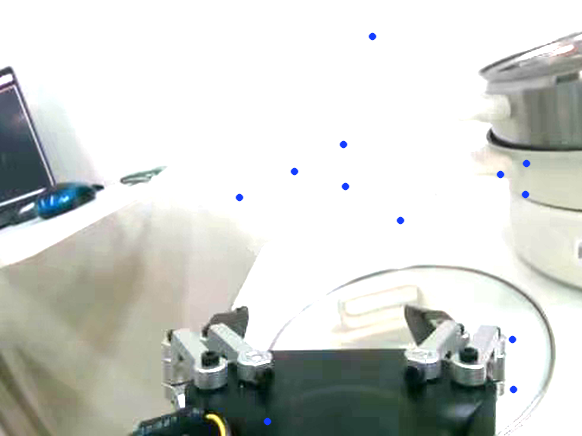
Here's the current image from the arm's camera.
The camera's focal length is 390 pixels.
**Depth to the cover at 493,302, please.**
391 mm

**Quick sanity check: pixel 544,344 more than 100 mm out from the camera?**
yes

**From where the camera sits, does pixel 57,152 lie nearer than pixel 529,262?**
no

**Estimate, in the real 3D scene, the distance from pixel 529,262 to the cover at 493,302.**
73 mm

